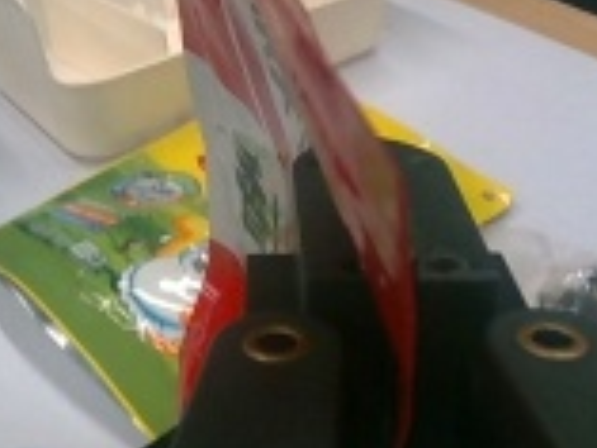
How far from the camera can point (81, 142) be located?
1.345 feet

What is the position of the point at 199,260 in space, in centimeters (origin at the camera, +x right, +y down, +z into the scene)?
(-3.9, 1.4, 32.9)

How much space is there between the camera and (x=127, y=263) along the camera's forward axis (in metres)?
0.325

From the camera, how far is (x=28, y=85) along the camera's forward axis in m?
0.415

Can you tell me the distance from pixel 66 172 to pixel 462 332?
0.361 meters

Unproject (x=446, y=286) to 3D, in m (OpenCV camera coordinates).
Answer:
(0.014, 0.006, 0.080)

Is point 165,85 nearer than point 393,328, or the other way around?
point 393,328

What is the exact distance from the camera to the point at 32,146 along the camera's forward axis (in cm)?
43.3

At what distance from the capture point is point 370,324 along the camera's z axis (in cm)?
8.1

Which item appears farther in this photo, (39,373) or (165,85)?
(165,85)

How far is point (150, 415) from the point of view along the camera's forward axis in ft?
0.940

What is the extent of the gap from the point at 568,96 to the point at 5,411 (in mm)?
342

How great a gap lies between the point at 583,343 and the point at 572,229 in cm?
32.5

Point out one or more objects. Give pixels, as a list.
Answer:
- packet [249, 55]

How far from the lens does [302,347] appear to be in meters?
0.071

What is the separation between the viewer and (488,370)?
7.1 centimetres

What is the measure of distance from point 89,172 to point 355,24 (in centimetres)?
18.0

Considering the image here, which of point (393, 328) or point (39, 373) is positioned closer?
point (393, 328)
